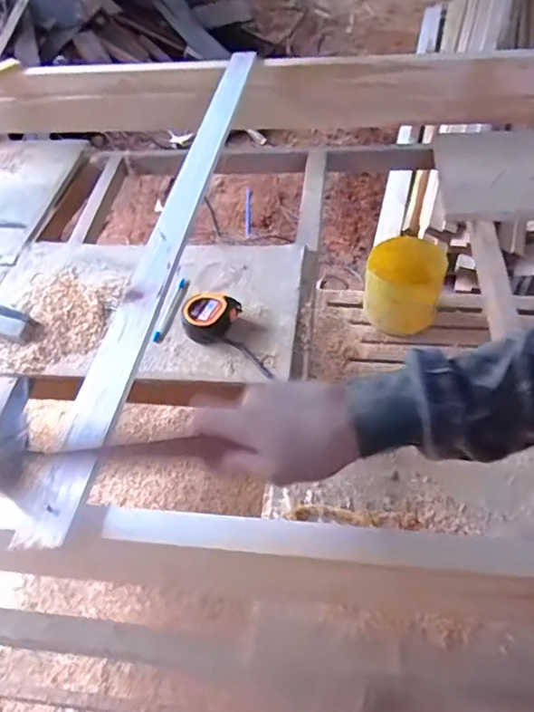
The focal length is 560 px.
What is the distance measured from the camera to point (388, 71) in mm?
1050

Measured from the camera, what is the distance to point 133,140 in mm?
1246

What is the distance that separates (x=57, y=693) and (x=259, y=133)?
118.6 cm

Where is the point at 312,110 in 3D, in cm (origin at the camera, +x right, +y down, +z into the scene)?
(9.6, -51.4, 116.8)

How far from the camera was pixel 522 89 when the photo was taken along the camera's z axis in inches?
39.97

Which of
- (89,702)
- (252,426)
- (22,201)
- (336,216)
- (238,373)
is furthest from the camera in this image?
(336,216)

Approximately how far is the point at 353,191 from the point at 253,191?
1.423ft

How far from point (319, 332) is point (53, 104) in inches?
31.11

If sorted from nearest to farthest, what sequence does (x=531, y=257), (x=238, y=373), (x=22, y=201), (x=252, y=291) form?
1. (x=238, y=373)
2. (x=252, y=291)
3. (x=22, y=201)
4. (x=531, y=257)

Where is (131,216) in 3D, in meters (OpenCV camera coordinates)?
(-0.586, -0.601, 2.407)

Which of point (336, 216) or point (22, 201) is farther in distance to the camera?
point (336, 216)

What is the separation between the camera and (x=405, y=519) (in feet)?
2.074

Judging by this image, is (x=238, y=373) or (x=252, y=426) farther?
(x=238, y=373)

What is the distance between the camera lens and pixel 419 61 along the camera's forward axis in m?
1.017

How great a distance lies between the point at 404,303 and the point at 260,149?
458 mm

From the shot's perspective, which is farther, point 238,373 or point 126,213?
point 126,213

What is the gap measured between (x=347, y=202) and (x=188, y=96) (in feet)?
4.171

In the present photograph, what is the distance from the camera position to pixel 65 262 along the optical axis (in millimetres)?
992

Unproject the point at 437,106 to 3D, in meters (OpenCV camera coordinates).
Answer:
(0.329, -0.481, 1.073)

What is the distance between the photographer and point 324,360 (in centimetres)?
120.9

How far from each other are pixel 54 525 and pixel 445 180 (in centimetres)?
94.1

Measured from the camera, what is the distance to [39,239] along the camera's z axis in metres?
1.055

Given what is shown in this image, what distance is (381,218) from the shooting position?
230.9cm
